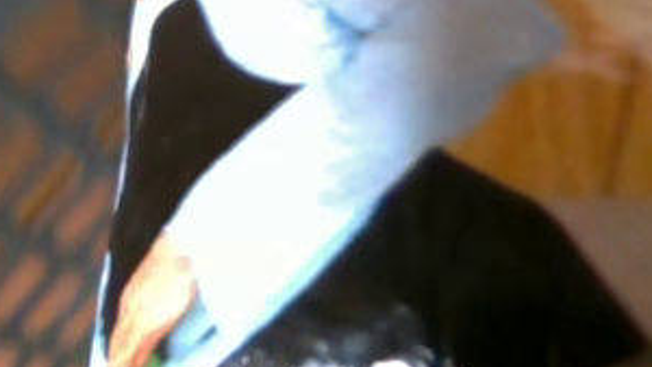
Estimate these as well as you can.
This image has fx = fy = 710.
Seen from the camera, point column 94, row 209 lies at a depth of 24 cm.
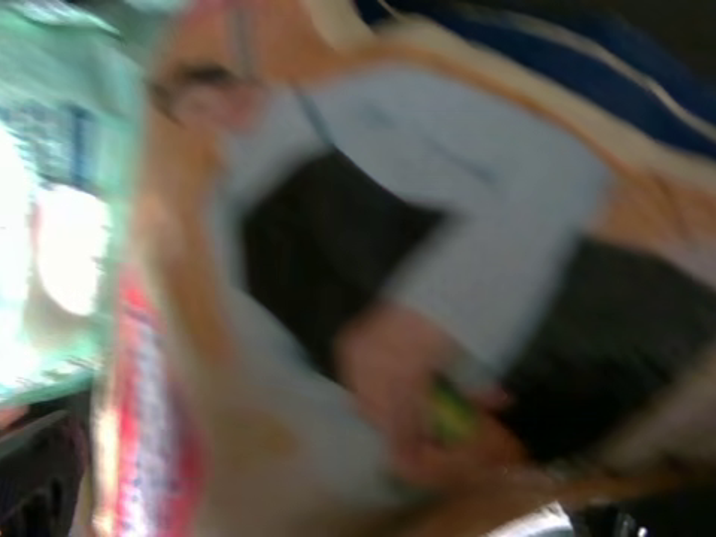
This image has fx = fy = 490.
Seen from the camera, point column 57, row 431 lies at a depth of 8 cm.
